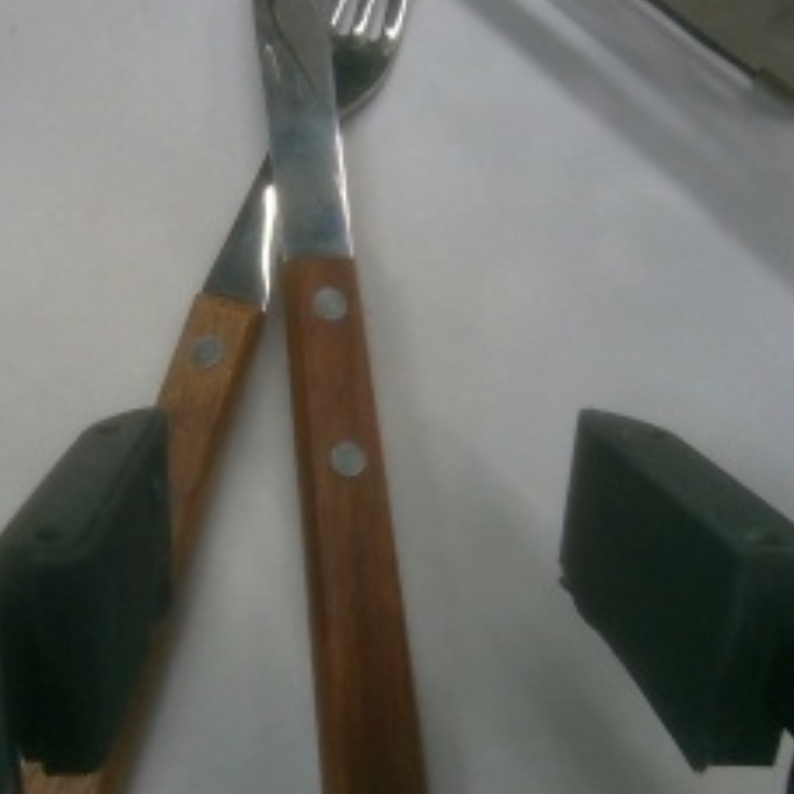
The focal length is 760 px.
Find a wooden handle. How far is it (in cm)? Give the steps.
Location: (376, 788)
Edge pixels: (310, 549), (394, 540)
Size in pixels = √((394 - 310)² + (549 - 540)²) = 84 px
Real size ≈ 1.3 cm
Distance from the camera = focal length · real size / size in pixels = 760 · 1.3 / 84 = 11.8 cm
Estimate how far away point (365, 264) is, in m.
0.14
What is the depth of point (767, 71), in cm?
13.5
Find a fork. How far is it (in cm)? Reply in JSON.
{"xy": [225, 348], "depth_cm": 13.2}
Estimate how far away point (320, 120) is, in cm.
14.6
